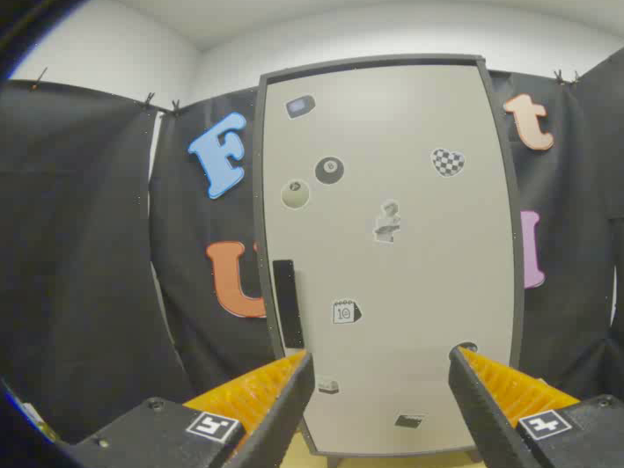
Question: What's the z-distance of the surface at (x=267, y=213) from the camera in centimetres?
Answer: 46 centimeters

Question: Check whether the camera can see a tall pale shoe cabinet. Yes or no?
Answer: yes

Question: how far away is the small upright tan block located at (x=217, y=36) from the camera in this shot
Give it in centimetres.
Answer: I don't see any small upright tan block in this image.

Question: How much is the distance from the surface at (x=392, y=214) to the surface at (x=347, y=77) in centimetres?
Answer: 30 centimeters

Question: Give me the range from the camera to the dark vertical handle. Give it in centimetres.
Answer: 43 centimeters

